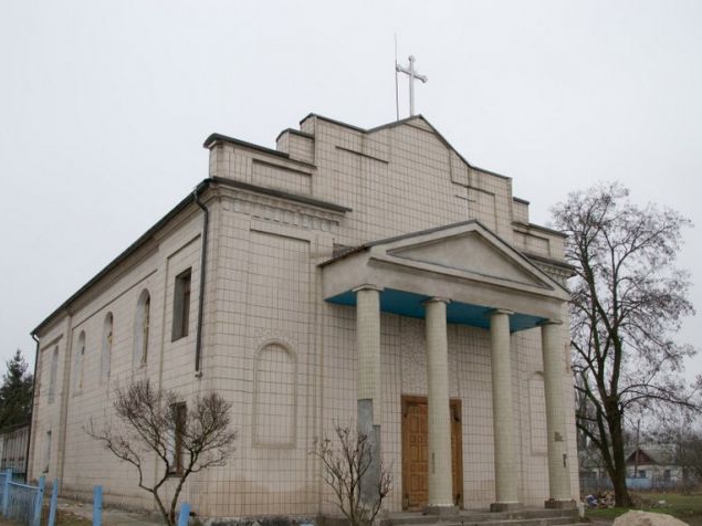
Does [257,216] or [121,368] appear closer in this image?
[257,216]

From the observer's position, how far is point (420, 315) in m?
19.0

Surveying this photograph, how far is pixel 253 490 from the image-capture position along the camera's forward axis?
15299 mm

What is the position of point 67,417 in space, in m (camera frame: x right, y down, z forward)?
(-11.20, 6.10, 27.88)

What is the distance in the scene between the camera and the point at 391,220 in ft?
63.9

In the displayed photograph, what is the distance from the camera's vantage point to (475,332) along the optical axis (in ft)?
67.2

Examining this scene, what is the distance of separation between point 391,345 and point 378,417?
3.42 m

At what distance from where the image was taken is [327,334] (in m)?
17.2

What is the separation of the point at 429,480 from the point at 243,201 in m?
7.72

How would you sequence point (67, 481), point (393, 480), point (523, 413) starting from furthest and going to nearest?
1. point (67, 481)
2. point (523, 413)
3. point (393, 480)

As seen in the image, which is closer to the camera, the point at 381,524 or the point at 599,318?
the point at 381,524

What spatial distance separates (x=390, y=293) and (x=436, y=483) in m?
4.43

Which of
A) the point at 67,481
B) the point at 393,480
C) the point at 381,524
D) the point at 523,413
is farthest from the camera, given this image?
the point at 67,481

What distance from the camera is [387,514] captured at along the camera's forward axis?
14.9 m

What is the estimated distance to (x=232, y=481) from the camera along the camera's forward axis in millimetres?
15043

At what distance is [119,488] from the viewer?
2054cm

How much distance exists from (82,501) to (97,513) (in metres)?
12.6

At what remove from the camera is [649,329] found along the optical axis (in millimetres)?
27692

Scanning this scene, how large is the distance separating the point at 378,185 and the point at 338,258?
3.49 m

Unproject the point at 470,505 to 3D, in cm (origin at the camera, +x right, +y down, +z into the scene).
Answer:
(316, 643, 1882)

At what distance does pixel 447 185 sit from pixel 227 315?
8.50 m

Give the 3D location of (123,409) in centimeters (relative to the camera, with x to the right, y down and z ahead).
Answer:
(-472, 303, 1460)
